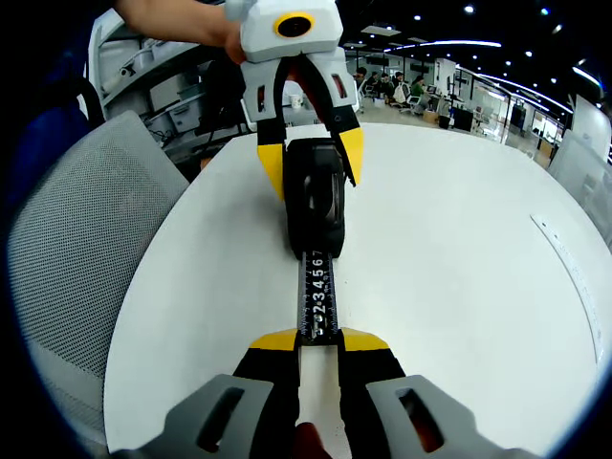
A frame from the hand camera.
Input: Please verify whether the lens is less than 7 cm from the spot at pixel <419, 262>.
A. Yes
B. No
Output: B
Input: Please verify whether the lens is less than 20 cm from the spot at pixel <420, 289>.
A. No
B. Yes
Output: B
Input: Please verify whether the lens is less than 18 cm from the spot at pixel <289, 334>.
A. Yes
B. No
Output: A
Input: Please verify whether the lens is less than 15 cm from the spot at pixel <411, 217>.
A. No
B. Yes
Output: A
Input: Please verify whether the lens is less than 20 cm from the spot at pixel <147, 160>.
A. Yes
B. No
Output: B
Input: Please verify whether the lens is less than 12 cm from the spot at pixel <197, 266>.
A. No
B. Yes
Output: A
